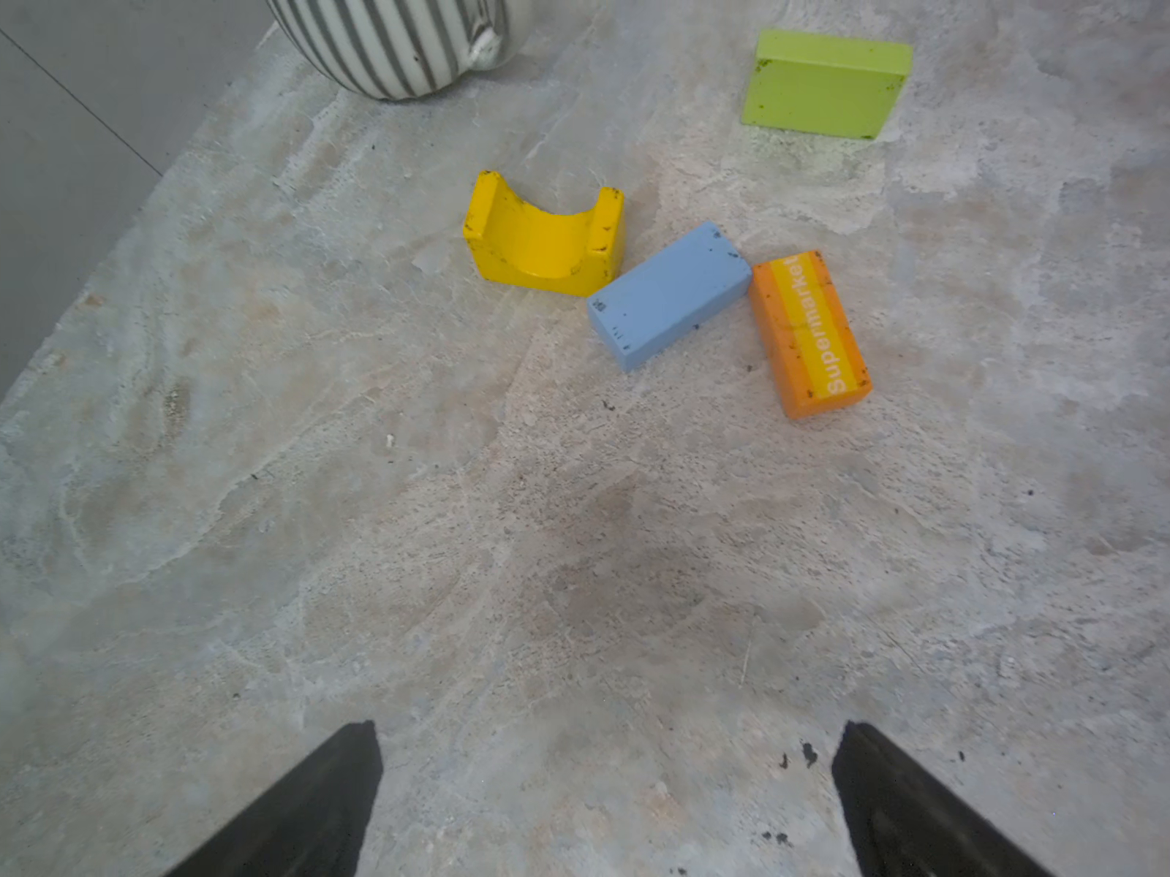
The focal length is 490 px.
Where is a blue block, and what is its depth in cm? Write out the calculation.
Pixel: (693, 278)
Opposite edges: (602, 339), (735, 250)
Size in pixels = √((735 − 602)² + (339 − 250)²) = 160 px
Actual size ≈ 6.4 cm
Depth = focal length × actual size / size in pixels = 490 × 6.4 / 160 = 19.6 cm
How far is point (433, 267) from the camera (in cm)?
21.9
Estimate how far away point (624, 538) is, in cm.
18.6
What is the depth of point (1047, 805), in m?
0.158
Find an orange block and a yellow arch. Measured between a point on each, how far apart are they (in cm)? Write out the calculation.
Orange block: pixel (815, 357), depth ≈ 18.3 cm
Yellow arch: pixel (532, 248), depth ≈ 20.3 cm
Offset across the image ≈ 11.9 cm
Depth offset = 20.3 − 18.3 = 2.0 cm
Straight-line distance = √(offset across the image² + depth offset²) = √(11.9² + 2.0²) = 12.1 cm
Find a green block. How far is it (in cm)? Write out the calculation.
Pixel: (825, 83)
Opposite edges: (752, 76), (899, 93)
Size in pixels = √((899 − 752)² + (93 − 76)²) = 148 px
Actual size ≈ 6.0 cm
Depth = focal length × actual size / size in pixels = 490 × 6.0 / 148 = 19.9 cm
